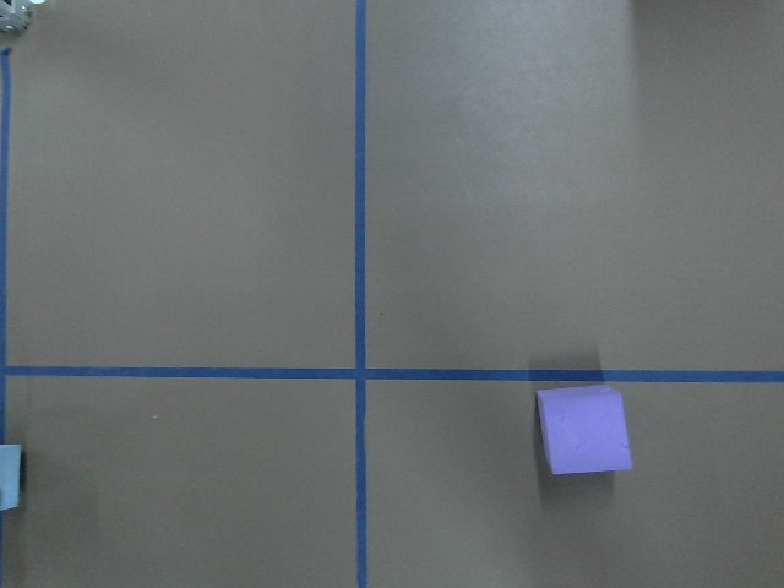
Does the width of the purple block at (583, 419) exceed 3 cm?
Yes
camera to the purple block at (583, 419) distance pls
From the viewpoint of this photo, the purple block at (583, 419) is 467 mm away.
